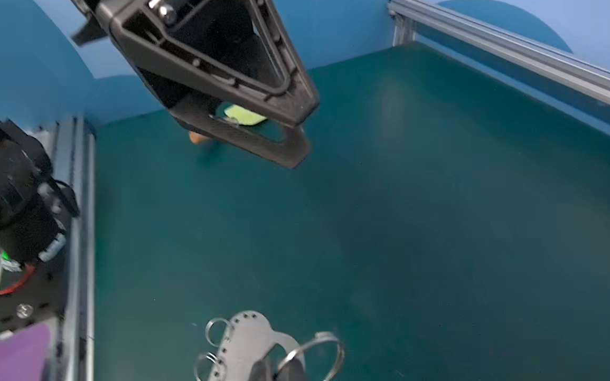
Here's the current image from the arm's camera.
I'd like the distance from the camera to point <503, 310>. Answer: approx. 36.2 cm
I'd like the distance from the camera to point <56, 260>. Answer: approx. 38.9 cm
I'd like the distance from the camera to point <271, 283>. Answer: approx. 38.3 cm
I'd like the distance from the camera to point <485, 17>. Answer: approx. 67.9 cm
